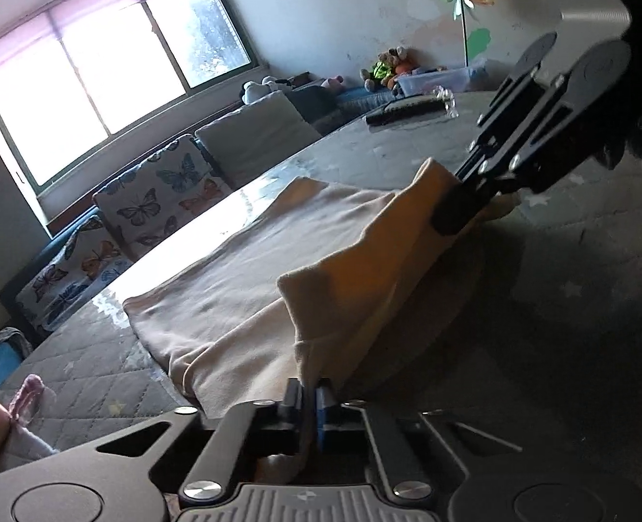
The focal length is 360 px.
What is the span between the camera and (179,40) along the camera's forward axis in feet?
7.565

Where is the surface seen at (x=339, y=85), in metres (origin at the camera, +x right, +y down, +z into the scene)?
(0.129, -1.181, 2.206)

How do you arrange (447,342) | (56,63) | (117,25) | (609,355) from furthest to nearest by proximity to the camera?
(117,25) → (56,63) → (447,342) → (609,355)

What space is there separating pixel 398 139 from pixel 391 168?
130 millimetres

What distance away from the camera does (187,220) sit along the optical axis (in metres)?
1.673

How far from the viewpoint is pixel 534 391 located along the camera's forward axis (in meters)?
0.140

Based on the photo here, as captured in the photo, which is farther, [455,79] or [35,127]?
[35,127]

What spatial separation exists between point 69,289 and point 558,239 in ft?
5.705

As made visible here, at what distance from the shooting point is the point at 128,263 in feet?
5.002

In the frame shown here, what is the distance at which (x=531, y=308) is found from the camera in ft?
0.593

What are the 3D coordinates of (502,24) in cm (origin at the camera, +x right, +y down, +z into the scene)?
(81.0, -108.2, 119.9)

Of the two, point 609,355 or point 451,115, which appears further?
point 451,115

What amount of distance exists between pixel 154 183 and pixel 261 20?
1717 millimetres

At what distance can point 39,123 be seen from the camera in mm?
1824

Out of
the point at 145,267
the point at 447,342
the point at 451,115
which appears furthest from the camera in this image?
the point at 451,115

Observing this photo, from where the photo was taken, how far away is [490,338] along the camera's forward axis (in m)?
0.177

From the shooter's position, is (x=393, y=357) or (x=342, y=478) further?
(x=393, y=357)

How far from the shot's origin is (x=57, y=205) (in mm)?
1926

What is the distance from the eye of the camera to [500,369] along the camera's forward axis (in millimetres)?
158

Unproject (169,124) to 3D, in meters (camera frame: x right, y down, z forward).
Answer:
(-1.090, -1.026, 2.336)

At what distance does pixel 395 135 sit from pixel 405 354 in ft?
1.508

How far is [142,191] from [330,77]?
60.33 inches

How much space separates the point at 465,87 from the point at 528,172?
1594mm
